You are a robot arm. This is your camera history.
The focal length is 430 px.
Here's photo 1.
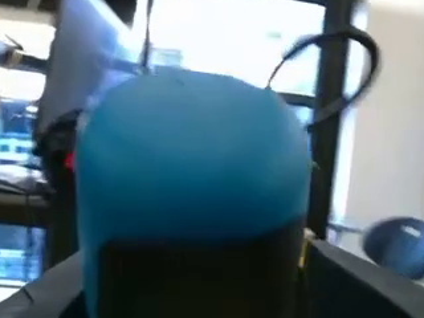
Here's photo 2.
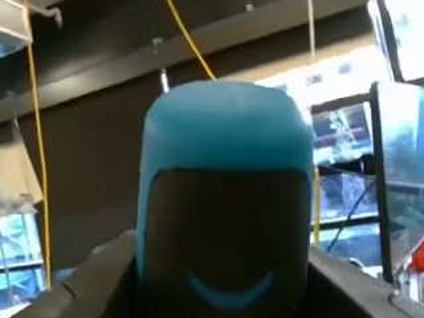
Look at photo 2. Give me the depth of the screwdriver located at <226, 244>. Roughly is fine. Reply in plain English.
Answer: I'd estimate 0.08 m.
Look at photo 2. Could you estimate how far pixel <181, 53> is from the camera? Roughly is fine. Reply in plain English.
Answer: Approximately 3.49 m.
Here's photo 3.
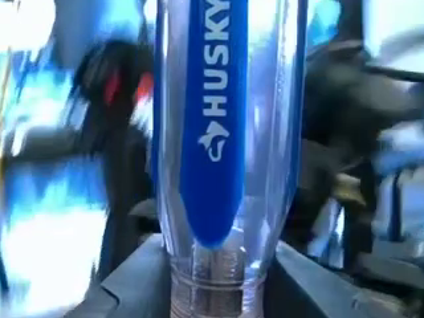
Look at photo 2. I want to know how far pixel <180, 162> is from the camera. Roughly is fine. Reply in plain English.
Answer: 0.07 m or so.
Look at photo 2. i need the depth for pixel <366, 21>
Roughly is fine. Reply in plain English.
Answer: 3.26 m or so.
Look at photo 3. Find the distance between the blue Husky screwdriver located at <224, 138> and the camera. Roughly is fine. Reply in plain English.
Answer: Its depth is about 0.08 m.
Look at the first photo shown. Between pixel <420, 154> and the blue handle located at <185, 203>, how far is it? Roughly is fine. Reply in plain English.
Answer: I'd say 3.33 m.
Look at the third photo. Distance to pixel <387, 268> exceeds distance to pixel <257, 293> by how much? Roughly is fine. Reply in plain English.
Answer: 0.19 m farther.
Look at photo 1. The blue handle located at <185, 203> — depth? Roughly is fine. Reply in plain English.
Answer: The depth is 0.07 m.
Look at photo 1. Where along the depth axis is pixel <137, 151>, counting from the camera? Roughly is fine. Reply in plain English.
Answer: That's 0.07 m.
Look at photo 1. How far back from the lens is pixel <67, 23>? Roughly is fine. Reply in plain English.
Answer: 0.92 m from the camera.
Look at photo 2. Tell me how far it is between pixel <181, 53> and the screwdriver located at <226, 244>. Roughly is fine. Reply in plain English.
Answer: Roughly 3.53 m in a straight line.
